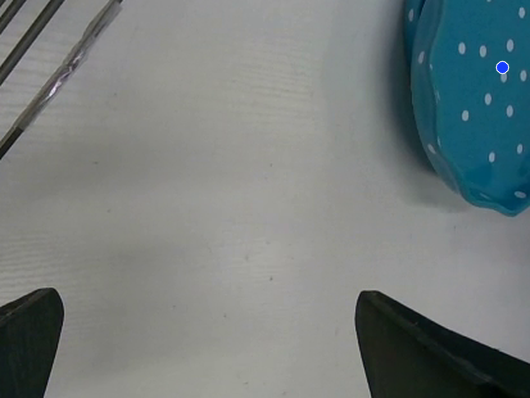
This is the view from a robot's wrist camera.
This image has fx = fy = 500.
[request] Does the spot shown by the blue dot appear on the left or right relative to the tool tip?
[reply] right
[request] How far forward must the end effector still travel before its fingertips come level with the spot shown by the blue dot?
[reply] 23.9 centimetres
